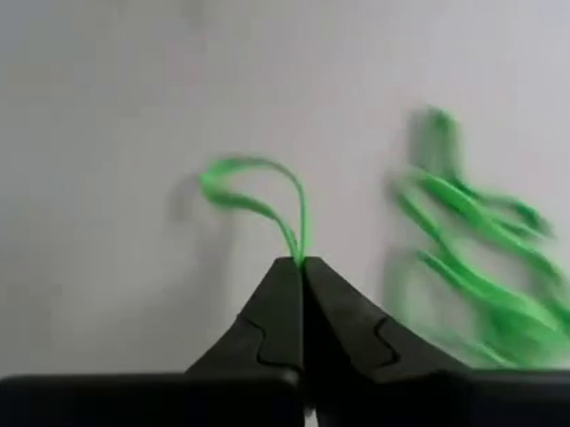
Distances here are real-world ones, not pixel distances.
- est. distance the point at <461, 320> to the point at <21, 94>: 173mm
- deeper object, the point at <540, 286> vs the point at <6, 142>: the point at <540, 286>
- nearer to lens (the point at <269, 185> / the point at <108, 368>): the point at <108, 368>
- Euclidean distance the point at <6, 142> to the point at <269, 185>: 86mm
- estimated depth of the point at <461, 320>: 173mm
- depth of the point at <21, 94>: 140mm
